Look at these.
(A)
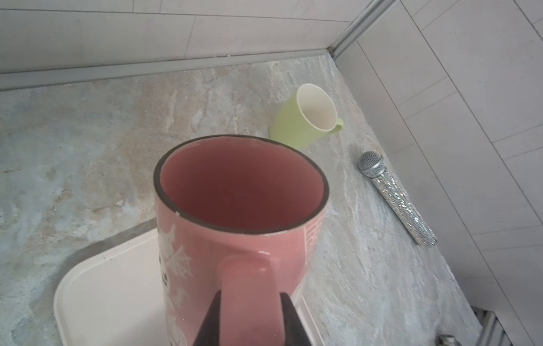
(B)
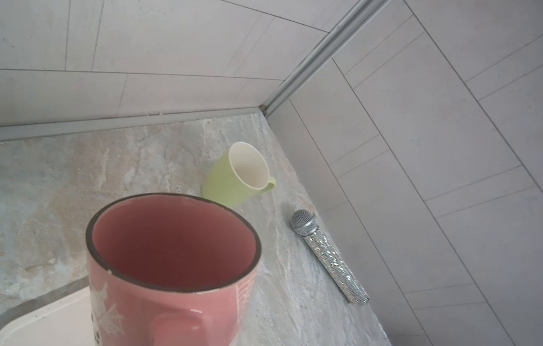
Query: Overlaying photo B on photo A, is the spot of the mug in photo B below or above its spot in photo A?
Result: below
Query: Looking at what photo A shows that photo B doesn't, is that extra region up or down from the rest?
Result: down
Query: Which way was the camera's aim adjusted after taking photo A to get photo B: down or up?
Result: up
